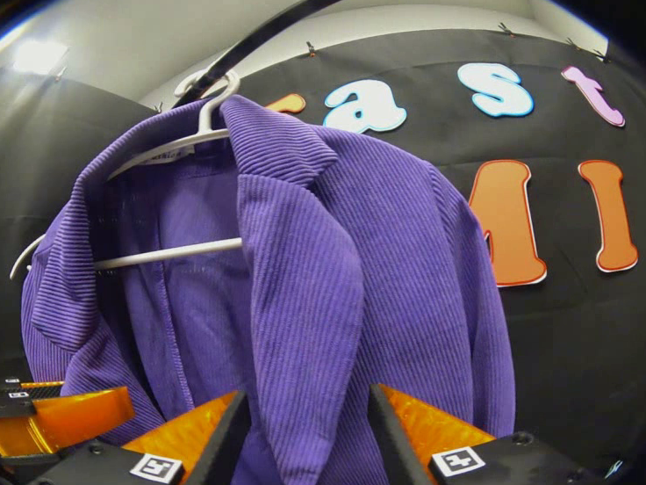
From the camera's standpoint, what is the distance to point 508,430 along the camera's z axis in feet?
0.50

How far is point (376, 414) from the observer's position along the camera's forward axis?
11.6cm

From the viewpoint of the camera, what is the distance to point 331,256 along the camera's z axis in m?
0.16

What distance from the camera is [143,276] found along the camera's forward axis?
204mm

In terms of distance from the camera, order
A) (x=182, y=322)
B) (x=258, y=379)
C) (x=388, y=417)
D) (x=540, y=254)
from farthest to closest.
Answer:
1. (x=540, y=254)
2. (x=182, y=322)
3. (x=258, y=379)
4. (x=388, y=417)

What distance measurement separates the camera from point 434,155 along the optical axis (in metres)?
0.67

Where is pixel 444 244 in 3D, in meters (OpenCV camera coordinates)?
(0.089, 0.000, 0.194)

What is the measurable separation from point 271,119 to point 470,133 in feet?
2.17

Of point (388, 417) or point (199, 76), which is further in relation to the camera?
point (199, 76)

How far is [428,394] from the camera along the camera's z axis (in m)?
0.18

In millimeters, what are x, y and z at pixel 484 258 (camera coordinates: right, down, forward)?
(128, 11, 198)

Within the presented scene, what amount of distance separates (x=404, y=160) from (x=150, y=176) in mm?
214

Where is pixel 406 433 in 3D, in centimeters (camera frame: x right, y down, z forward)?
(3.7, 8.7, 8.7)

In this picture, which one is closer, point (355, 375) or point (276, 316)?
point (276, 316)

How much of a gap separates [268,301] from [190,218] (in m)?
0.11

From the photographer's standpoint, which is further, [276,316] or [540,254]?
[540,254]

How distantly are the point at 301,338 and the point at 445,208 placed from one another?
0.15 m

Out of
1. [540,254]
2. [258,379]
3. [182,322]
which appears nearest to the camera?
[258,379]

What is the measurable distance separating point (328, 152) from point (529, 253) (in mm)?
604

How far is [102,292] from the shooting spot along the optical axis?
0.20m

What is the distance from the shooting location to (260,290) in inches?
5.95

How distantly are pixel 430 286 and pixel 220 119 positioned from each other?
0.22m

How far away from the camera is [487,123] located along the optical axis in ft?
2.01
